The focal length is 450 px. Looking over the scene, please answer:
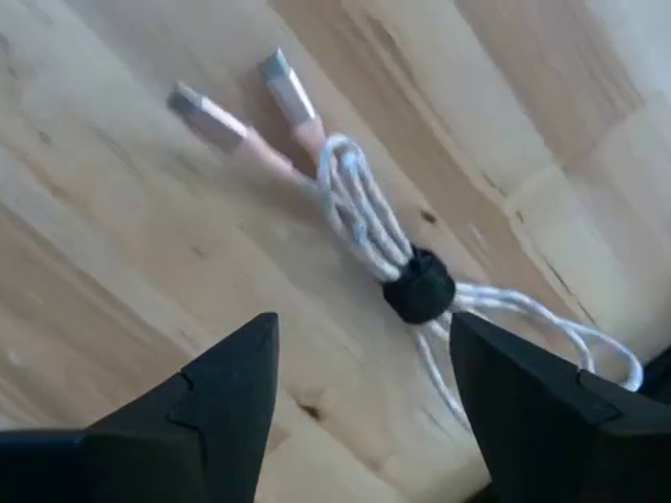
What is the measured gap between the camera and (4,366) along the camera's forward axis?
0.155m

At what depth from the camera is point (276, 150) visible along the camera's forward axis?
14.7 cm

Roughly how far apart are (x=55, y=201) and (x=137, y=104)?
0.041m

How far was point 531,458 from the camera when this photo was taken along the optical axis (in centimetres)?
7.3

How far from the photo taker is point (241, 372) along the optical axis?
74mm

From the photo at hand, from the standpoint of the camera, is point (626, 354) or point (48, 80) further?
point (626, 354)

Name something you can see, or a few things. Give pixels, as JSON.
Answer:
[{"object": "black tie", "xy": [417, 285]}, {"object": "pale USB cable", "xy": [354, 210]}]

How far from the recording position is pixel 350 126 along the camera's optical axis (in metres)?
0.149

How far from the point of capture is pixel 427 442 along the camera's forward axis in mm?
197

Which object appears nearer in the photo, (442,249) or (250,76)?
(250,76)

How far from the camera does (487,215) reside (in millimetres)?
167

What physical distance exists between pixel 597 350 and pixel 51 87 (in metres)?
0.225

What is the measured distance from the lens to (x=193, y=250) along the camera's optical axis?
15.4cm

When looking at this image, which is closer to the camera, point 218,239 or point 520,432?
point 520,432

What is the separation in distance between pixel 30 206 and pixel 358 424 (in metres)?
0.145

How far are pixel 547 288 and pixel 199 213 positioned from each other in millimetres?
137

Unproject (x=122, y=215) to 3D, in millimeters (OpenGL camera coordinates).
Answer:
(-69, 12, -146)

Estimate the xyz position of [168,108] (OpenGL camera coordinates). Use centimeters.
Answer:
(-5.1, 4.4, -13.8)
